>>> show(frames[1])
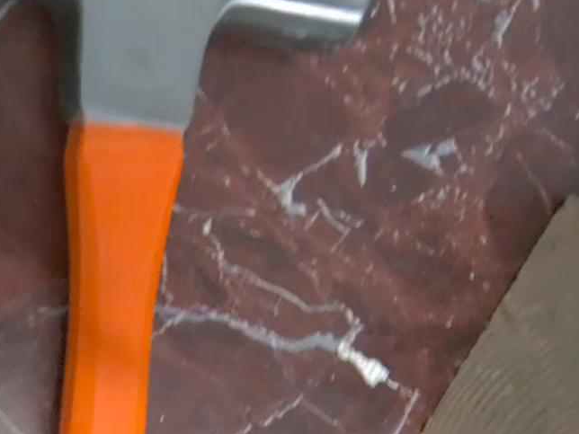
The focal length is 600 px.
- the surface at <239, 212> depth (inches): 6.3
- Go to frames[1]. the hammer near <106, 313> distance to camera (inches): 4.9
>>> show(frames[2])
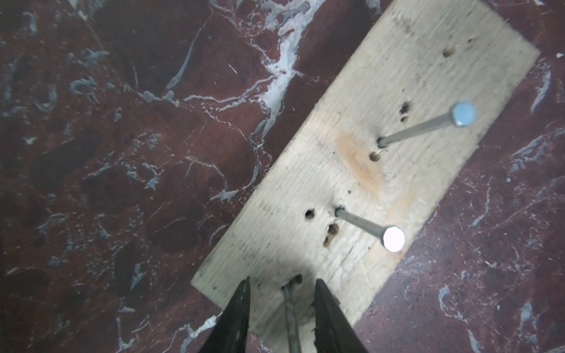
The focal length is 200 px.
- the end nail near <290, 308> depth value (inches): 3.4
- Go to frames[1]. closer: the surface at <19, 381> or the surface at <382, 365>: surface at <19, 381>
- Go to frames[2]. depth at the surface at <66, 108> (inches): 5.3
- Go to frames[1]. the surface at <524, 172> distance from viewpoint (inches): 8.2
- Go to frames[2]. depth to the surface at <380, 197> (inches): 4.0
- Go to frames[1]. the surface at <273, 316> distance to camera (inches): 6.6
